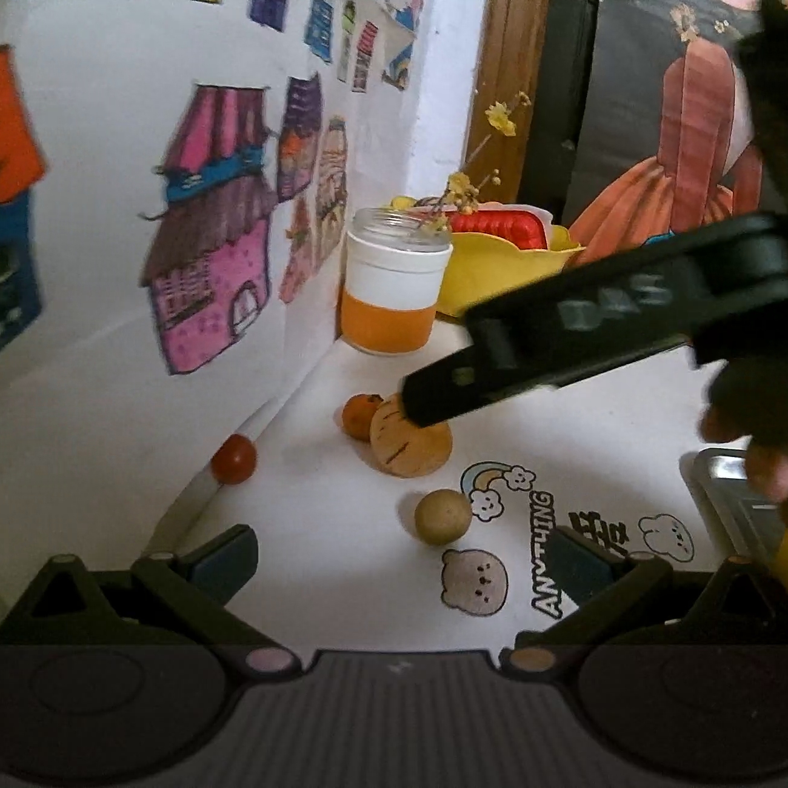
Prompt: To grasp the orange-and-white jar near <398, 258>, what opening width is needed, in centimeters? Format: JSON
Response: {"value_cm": 7.4}

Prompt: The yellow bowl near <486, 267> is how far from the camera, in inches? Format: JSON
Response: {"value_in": 14.8}

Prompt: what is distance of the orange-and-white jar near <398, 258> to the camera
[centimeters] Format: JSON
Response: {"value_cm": 31.0}

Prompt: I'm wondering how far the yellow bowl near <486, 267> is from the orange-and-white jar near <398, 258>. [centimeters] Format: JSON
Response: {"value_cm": 10.2}

